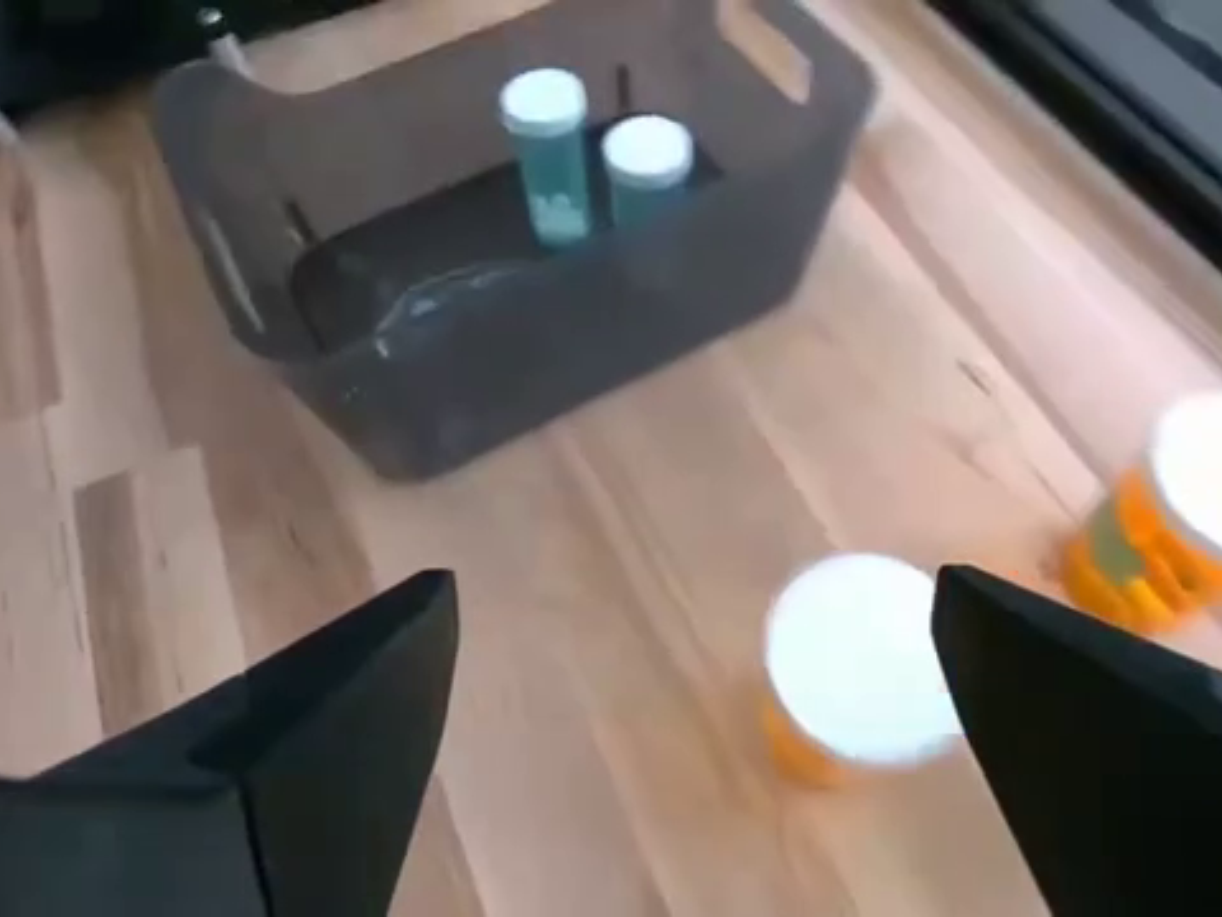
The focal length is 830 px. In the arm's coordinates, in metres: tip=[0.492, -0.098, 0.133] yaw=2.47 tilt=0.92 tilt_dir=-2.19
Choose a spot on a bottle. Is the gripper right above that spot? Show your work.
Bottle: at (647, 149)
Where the gripper would land: (702, 786)
Gap right in the image ~ -0.010 m
Gap up in the image ~ 0.171 m
Image right, in the arm's axes = (cos(yaw), sin(yaw)) = (cos(2.47), sin(2.47)) = (-0.783, 0.622)
Image up, in the arm's axes = (-sin(yaw), cos(yaw)) = (-0.622, -0.783)
Move = gap right * image right + gap up * image up = -0.010 * (-0.783, 0.622) + 0.171 * (-0.622, -0.783) = (-0.099, -0.140) m
Target = tip + move = (0.492, -0.098) + (-0.099, -0.140) = (0.393, -0.238) m
Distance to move = sqrt((-0.099)**2 + (-0.140)**2) = 0.171 m
Lined up (within 0.02 m)? 0.171 >= 0.02, so no
